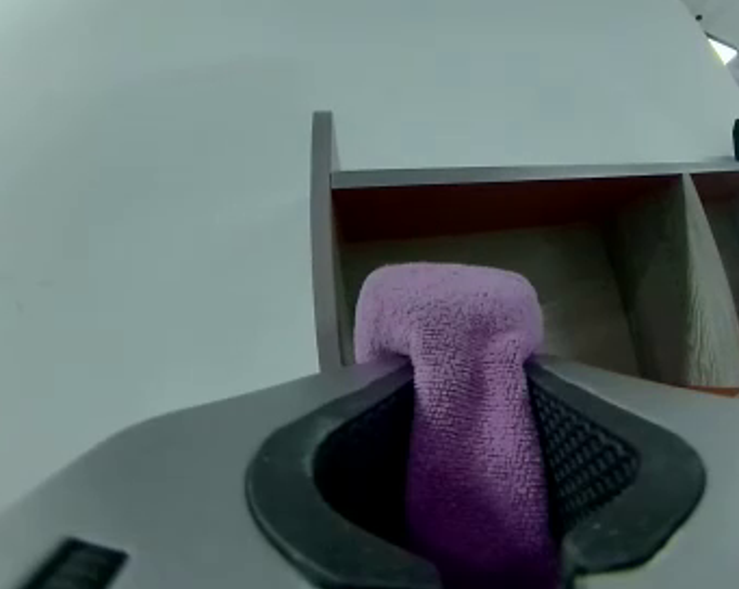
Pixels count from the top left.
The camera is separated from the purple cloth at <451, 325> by 106 mm.
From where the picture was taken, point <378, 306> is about 116 mm away.
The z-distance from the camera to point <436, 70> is 352 mm.
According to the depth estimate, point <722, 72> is 367 mm from the camera.
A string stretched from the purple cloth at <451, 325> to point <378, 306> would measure 26 mm.
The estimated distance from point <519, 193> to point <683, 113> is 529 mm.
